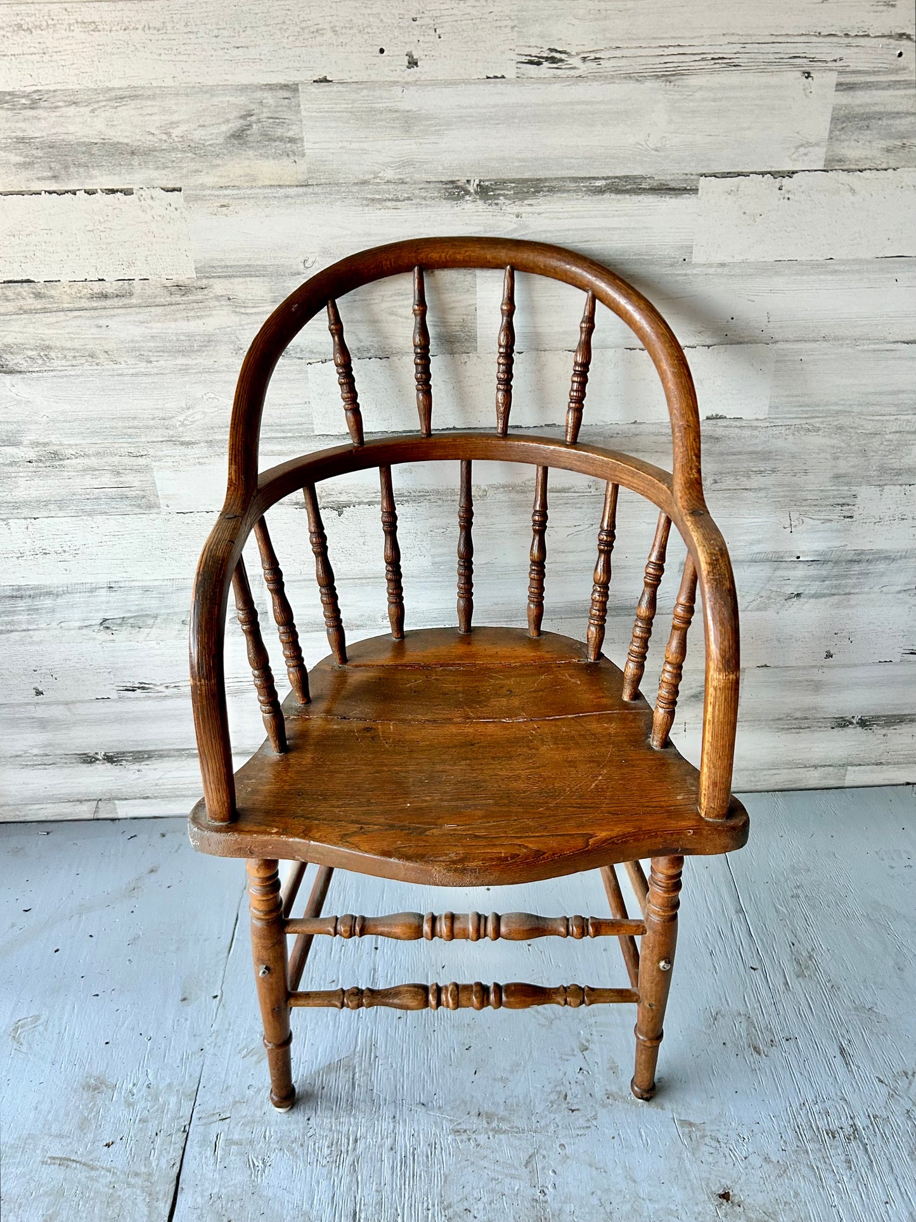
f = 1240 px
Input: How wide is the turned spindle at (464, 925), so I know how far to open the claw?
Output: 3 cm
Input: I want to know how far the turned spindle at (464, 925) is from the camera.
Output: 124 cm
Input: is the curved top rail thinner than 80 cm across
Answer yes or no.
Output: Yes
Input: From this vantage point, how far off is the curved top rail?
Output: 136 cm
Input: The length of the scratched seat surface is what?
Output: 55 cm
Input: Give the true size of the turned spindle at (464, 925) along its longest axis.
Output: 36 cm
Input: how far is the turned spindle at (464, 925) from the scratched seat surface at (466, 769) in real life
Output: 16 cm
